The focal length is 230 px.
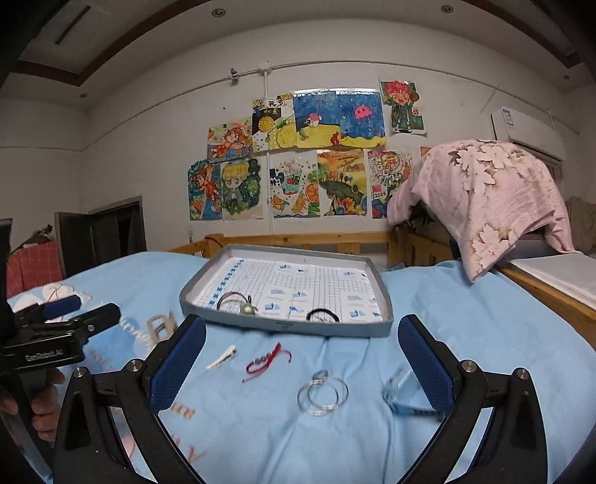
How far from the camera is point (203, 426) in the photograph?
0.162 meters

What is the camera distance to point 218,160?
4.062ft

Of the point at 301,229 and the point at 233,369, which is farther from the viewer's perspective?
the point at 301,229

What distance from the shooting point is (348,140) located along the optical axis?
1115mm

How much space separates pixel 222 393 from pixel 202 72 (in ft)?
5.874

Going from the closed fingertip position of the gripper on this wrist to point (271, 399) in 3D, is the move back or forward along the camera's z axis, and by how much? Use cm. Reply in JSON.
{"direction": "forward", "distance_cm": 8.0}

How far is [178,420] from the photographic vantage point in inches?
6.33

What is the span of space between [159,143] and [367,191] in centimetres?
142.8

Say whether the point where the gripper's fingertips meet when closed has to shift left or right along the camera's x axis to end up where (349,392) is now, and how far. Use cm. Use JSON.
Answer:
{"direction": "right", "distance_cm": 5.3}

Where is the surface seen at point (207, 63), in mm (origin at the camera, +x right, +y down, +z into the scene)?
(-653, -1327, 1115)

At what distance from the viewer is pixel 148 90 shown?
1203 millimetres

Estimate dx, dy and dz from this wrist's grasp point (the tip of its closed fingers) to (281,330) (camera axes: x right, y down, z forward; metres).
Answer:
(-0.029, 0.081, 0.196)

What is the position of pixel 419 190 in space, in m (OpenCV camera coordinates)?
(0.354, -0.181, 0.597)

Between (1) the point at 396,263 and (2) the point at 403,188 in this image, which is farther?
(1) the point at 396,263

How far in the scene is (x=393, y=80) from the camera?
993mm

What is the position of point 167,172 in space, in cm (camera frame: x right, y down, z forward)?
(-90.0, -53.6, 130.1)

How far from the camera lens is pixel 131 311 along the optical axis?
0.317 m

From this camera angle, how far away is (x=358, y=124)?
1.088 meters

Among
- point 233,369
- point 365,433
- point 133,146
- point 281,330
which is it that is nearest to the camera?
point 365,433

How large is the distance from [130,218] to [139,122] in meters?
0.782

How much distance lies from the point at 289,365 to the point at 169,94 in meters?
1.860

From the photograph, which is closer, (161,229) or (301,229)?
(301,229)

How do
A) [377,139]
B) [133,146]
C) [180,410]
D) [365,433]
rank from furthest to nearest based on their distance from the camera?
1. [133,146]
2. [377,139]
3. [180,410]
4. [365,433]

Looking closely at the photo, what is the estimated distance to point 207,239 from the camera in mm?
1227

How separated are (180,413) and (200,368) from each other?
0.289 feet

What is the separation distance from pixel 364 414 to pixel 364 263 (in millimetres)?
389

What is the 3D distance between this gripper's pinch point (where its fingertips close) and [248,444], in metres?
0.144
